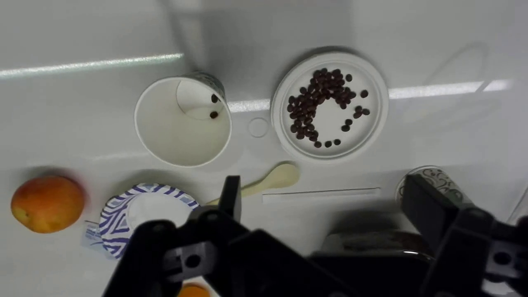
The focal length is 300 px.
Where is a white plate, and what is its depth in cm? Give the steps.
Location: (358, 138)
Edges: (277, 133), (383, 81)
Size in pixels = √((383 − 277)² + (133 − 81)²) = 118 px
Physical size ≈ 14.8 cm
Depth = focal length × physical size ÷ size in pixels = 300 × 14.8 ÷ 118 = 37.6 cm
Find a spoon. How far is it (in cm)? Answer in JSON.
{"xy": [283, 176], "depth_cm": 42.9}
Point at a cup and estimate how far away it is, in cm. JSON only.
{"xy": [182, 114], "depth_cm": 37.7}
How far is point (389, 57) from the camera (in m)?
0.371
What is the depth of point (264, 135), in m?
0.408
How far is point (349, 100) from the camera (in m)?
0.389
